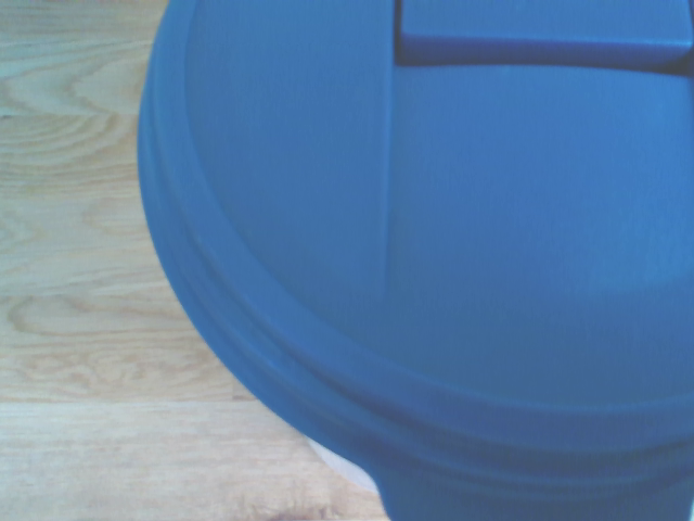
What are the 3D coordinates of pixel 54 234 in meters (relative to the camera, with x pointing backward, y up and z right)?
(-0.319, 0.010, -0.141)

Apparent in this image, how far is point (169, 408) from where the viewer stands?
0.947ft

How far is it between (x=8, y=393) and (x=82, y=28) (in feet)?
0.657

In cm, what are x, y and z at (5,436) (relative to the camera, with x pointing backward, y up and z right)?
(-28.3, -7.8, -14.6)

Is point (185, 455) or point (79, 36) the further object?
point (79, 36)

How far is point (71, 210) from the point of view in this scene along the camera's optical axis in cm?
32.5

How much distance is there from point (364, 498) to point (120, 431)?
10.8 cm

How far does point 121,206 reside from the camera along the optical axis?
326mm

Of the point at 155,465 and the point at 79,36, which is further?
the point at 79,36

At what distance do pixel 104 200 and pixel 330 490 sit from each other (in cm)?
17.6

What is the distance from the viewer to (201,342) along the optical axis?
299 mm

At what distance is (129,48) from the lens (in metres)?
0.363

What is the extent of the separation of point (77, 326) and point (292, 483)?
0.121 meters

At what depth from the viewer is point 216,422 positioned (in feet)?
0.940

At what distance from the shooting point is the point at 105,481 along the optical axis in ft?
0.909

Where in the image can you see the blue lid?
(435,272)

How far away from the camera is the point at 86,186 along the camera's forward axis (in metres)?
0.330
